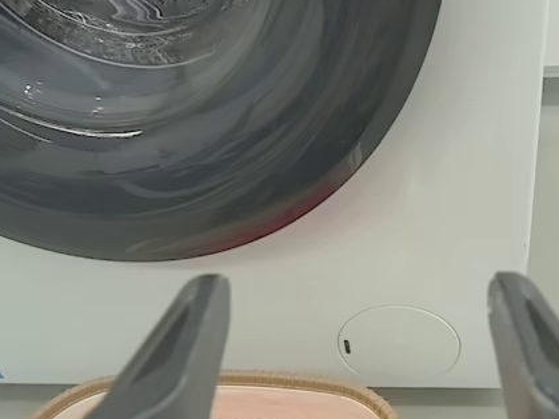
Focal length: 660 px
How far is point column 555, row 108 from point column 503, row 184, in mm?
Around 699 mm, point to point.
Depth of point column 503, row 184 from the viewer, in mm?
About 472 mm from the camera.
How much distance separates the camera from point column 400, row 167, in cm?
Point column 400, row 167 sits about 47.8 cm away.
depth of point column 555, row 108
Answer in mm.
Looks like 1085 mm.
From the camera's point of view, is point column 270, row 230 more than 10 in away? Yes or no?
yes
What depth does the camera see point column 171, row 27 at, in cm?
49.7 cm or so.
